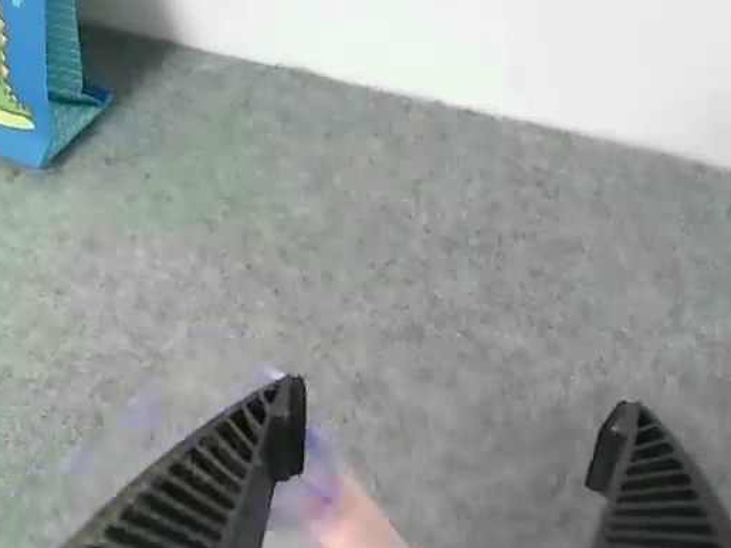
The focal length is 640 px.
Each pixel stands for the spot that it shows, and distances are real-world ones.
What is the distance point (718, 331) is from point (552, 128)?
0.17 meters

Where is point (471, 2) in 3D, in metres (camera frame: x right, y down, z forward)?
(0.063, -0.161, 0.389)

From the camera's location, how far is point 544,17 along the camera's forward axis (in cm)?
38.1

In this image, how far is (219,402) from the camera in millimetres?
366

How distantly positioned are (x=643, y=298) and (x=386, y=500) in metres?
0.18

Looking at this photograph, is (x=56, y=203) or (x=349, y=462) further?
(x=56, y=203)

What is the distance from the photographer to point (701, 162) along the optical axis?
40.7 centimetres

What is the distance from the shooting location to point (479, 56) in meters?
0.42

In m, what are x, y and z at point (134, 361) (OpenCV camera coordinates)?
(-0.142, 0.054, 0.389)

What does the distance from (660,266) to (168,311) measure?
0.29 meters

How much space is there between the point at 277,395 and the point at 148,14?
48.5cm

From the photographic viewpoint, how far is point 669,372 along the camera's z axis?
34.1 cm

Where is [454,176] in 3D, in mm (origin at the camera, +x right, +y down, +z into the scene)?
(59, -64, 427)

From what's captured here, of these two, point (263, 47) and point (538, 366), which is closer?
point (538, 366)

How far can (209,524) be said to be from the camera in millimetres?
90

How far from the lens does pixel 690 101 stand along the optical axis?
0.39 metres

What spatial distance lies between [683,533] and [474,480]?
243mm

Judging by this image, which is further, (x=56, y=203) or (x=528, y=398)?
(x=56, y=203)

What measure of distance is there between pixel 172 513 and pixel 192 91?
465 millimetres

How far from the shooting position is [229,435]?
11.2 cm

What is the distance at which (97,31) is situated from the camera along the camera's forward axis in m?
0.56
